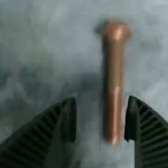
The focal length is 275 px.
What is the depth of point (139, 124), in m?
0.11
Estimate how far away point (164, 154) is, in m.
0.09
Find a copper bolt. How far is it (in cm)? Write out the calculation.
Pixel: (112, 78)
Edges: (113, 20), (120, 140)
Size in the image = √((120 - 113)² + (140 - 20)²) = 120 px
True size ≈ 7.2 cm
Distance from the camera = focal length × true size / size in the image = 275 × 7.2 / 120 = 16.5 cm
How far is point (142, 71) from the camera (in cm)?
17.0
